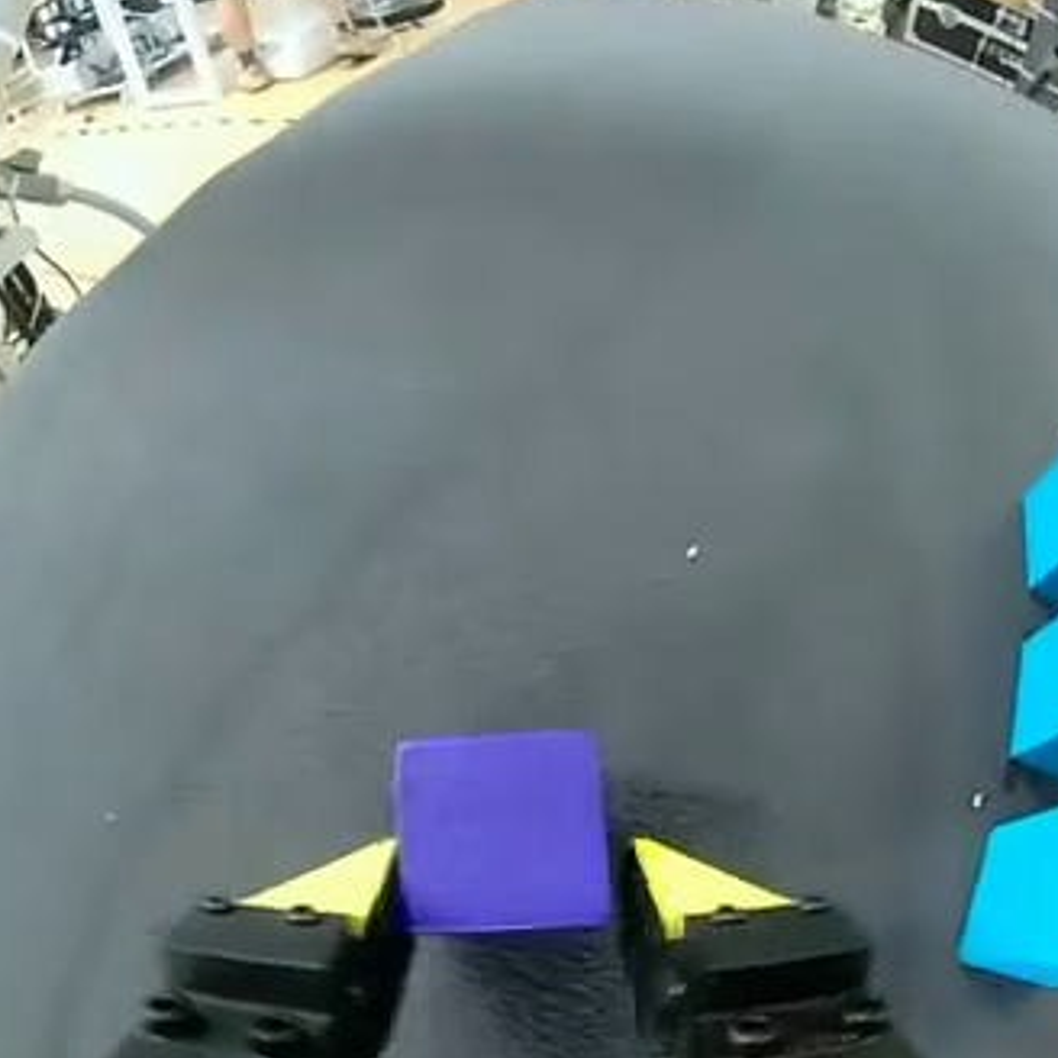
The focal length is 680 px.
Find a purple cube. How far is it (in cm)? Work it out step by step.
Pixel: (501, 811)
Edges: (396, 840), (606, 826)
Span in the image = √((606 - 396)² + (840 - 826)²) = 210 px
True span ≈ 2.8 cm
Distance from the camera = focal length · true span / span in the image = 680 · 2.8 / 210 = 9.1 cm
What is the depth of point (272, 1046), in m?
0.057
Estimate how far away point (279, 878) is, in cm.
11.7
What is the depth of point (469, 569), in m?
0.145
